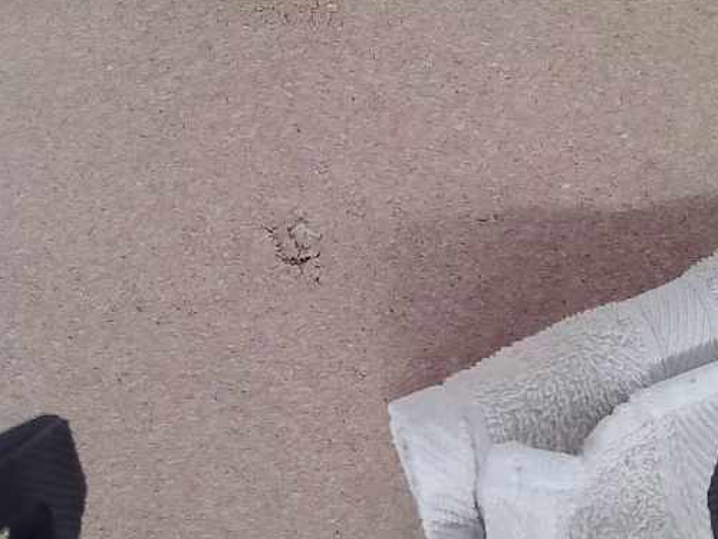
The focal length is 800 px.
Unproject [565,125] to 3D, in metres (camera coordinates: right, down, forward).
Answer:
(0.058, -0.041, 0.215)

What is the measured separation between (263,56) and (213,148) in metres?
0.030

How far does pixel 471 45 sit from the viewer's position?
0.715ft

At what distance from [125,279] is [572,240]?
0.127m

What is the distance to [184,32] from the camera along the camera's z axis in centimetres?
22.4

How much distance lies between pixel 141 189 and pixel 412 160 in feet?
0.258

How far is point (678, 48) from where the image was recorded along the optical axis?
21.4 centimetres

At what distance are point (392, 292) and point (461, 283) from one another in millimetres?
19

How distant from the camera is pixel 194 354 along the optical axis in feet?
0.713

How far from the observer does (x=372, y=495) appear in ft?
0.694

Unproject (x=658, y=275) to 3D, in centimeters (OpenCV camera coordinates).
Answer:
(8.4, 0.1, 21.0)

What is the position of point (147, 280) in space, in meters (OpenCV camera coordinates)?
(-0.061, 0.003, 0.220)

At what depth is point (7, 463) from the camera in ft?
0.221

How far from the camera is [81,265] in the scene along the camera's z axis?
222 mm

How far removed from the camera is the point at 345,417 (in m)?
0.213

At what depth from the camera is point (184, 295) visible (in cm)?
21.9

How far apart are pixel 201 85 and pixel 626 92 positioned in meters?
0.124

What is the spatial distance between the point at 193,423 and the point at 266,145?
8.1 cm
